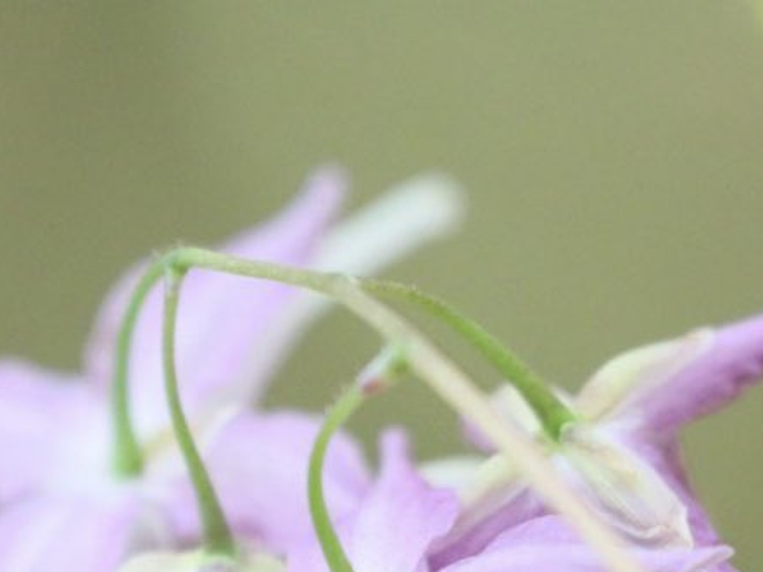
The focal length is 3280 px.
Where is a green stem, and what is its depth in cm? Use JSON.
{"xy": [408, 298], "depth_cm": 10.6}
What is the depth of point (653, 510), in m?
0.108
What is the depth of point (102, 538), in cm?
12.2
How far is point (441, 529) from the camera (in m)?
0.108
